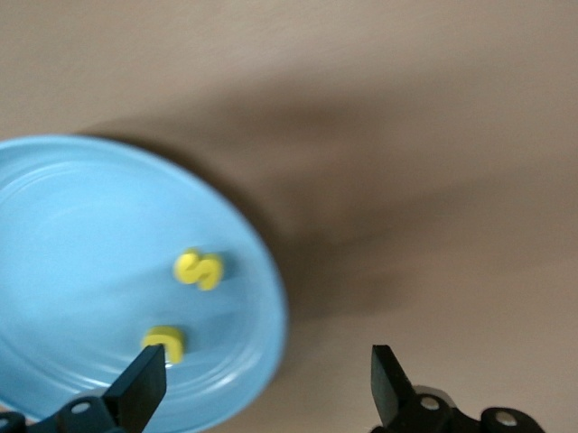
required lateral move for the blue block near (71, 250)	no blue block in view
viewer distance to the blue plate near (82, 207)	184 mm
